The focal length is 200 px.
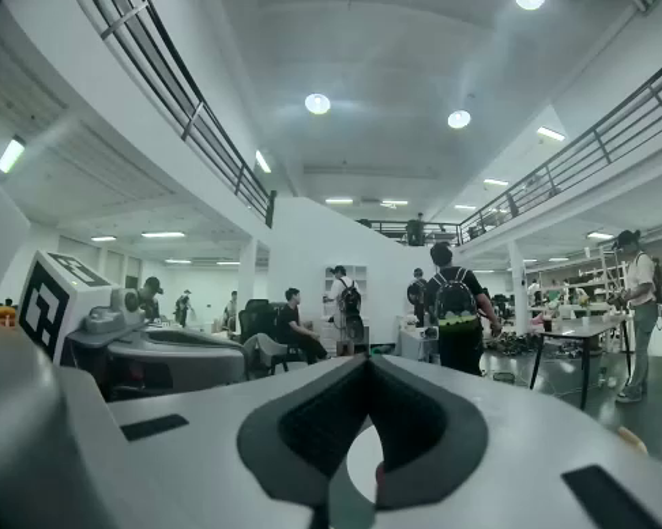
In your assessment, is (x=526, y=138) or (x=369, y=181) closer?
(x=526, y=138)

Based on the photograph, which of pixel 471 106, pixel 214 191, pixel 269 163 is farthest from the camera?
pixel 269 163

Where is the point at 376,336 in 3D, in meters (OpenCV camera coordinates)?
(1.070, 1.769, 4.794)

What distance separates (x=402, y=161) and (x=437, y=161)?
1.35 metres

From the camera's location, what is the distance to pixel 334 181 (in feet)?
27.78

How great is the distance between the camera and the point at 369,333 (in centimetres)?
455.6

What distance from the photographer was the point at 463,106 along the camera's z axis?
156.74 inches

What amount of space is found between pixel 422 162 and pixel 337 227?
4.50m

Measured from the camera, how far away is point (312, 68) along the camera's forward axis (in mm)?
3622

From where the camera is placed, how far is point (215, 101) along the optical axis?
3075mm

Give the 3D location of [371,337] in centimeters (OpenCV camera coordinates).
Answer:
(93.3, 178.9, 478.2)

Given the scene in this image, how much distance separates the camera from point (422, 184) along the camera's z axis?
7869mm

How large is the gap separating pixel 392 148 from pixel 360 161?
1.33 metres

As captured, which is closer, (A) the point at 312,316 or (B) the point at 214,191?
(B) the point at 214,191

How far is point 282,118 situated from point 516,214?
7.08 meters

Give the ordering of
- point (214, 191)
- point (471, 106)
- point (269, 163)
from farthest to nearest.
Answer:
1. point (269, 163)
2. point (471, 106)
3. point (214, 191)

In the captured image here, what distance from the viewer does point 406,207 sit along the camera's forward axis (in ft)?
32.72

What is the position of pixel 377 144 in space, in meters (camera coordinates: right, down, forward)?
(1.479, -4.032, 6.124)

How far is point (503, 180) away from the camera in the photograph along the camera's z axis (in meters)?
6.32

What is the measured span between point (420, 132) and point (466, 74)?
2.30 meters

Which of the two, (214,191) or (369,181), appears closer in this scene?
(214,191)

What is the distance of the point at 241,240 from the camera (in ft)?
15.24

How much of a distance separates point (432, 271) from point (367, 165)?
470.8cm
